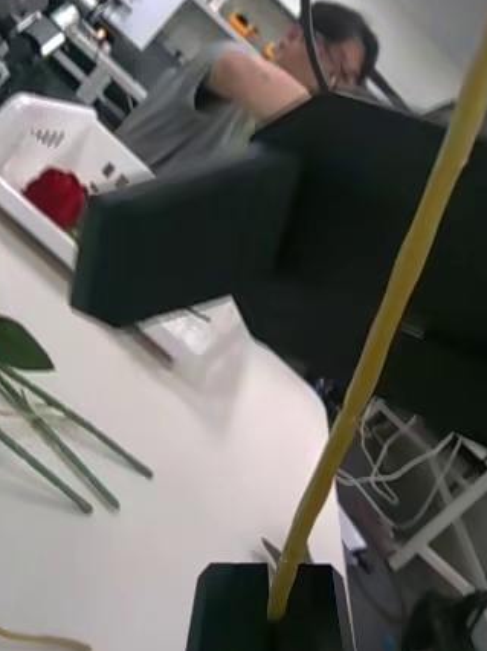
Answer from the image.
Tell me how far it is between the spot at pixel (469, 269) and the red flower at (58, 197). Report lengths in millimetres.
639 mm.
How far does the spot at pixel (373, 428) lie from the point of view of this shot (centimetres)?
404.9 cm.
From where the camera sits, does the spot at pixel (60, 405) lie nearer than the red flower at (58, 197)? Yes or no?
Yes.
